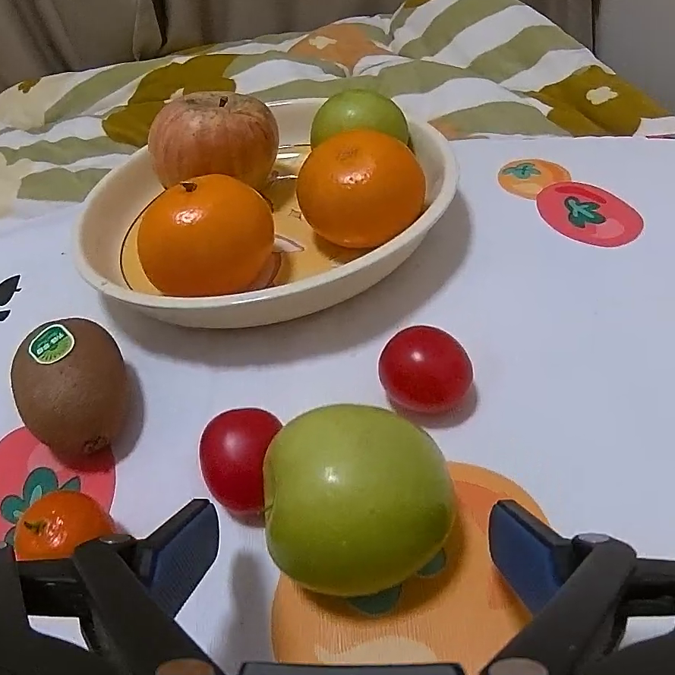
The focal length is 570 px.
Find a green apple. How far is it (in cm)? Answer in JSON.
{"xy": [360, 492], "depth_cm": 12.0}
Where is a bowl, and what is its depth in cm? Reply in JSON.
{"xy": [334, 279], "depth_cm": 21.1}
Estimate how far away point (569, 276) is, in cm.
25.1
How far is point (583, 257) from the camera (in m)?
0.26
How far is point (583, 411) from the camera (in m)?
0.20
